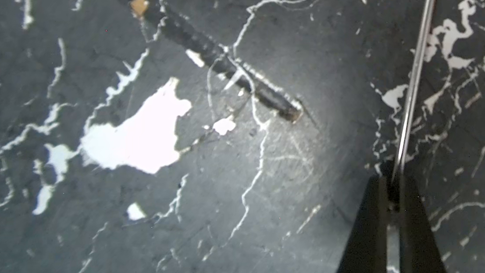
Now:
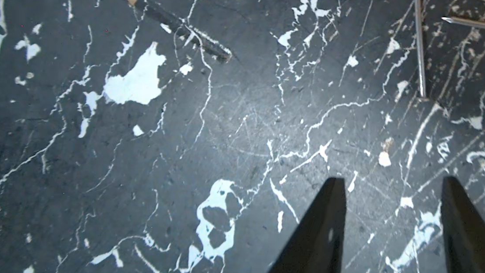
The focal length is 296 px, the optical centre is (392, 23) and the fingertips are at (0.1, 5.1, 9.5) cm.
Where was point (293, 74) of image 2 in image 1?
[401, 151]
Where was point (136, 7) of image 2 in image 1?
[145, 19]
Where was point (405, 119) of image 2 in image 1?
out of view
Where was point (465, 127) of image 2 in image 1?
out of view
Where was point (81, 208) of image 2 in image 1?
out of view
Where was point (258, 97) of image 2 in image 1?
[341, 180]
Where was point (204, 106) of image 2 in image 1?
[249, 186]
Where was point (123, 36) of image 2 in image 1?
[121, 63]
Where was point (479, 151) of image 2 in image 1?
out of view
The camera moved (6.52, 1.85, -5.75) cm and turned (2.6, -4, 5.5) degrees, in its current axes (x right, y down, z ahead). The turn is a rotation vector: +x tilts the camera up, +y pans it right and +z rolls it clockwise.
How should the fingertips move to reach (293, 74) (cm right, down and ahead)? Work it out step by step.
Match in image 1: (401, 151)
Lens distortion: small
With the camera's turn undone = (401, 151) rotated by (-2.6, 4, -5.5) degrees = (435, 166)
Parallax in x = 435 - 293 = 142 px
Pixels from centre = 435 - 392 = 43 px
Depth = (focal length * move right - pixels from centre * move ahead) / parallax = (296 * 6.52 - 43 * (-5.75)) / 142 = (1929.92 - (-247.25)) / 142 = 2177.17 / 142 = 15.3 cm
Right of the camera ≈ -5.2 cm
Down from the camera ≈ 2.5 cm
From the fingertips = (right, down, depth) - fingertips = (-5.2, 2.5, 15.3) - (0.1, 5.1, 9.5) = (-5.3, -2.6, 5.8) cm
Between the fingers? no
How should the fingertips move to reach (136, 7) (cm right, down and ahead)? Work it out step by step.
Match in image 1: (145, 19)
Lens distortion: small
With the camera's turn undone = (145, 19) rotated by (-2.6, 4, -5.5) degrees = (179, 54)
Parallax in y = 54 - 7 = 47 px
Pixels from centre = 54 - 23 = 31 px
Depth = (focal length * move down - pixels from centre * move ahead) / parallax = (296 * 1.85 - 31 * (-5.75)) / 47 = (547.6 - (-178.25)) / 47 = 725.85 / 47 = 15.4 cm
Right of the camera = (x - centre x) * depth / focal length = (136 - 392) * 15.4 / 296 = -13.3 cm
Down from the camera = (y - centre y) * depth / focal length = (7 - 23) * 15.4 / 296 = -0.8 cm
From the fingertips = (right, down, depth) - fingertips = (-13.3, -0.8, 15.4) - (0.1, 5.1, 9.5) = (-13.4, -5.9, 5.9) cm
Between the fingers? no
